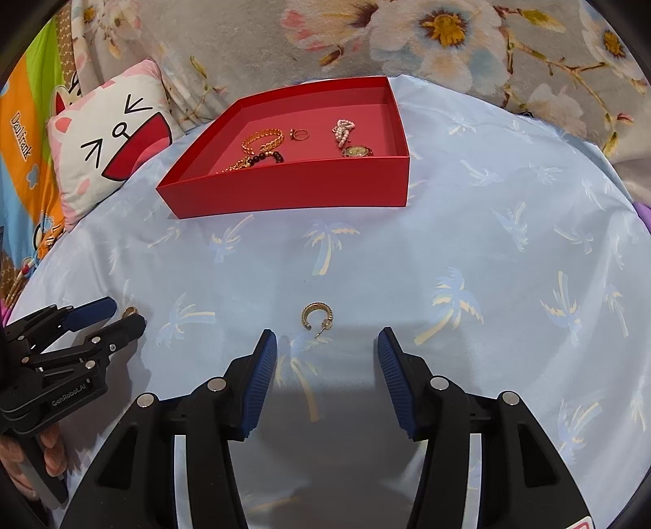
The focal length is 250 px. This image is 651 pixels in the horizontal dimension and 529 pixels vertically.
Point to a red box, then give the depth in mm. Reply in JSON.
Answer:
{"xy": [293, 190], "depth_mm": 196}

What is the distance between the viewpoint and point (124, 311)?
0.164 meters

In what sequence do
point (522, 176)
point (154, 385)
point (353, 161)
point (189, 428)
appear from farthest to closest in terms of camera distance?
point (522, 176), point (353, 161), point (154, 385), point (189, 428)

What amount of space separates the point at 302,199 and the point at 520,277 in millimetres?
179

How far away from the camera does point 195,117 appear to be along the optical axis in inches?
19.17

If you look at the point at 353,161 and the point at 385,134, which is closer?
the point at 353,161

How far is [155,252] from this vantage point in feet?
0.693

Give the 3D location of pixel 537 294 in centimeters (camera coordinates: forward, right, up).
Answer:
(12.4, 14.1, -1.4)

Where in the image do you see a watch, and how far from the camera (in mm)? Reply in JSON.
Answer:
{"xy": [357, 150], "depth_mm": 229}

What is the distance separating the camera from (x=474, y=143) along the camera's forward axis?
8.99 inches

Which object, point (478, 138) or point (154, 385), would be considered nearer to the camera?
point (154, 385)

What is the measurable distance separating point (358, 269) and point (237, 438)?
0.124 meters

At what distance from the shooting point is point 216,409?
0.213 feet

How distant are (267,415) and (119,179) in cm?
58.0

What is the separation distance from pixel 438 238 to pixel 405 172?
2.12 inches

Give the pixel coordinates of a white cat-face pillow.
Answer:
(110, 141)

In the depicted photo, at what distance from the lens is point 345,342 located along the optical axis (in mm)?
132

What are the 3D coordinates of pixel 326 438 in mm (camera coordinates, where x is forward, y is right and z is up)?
(100, 0, -77)

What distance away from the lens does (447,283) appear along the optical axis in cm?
14.5

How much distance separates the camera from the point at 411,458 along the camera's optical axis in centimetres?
8.7
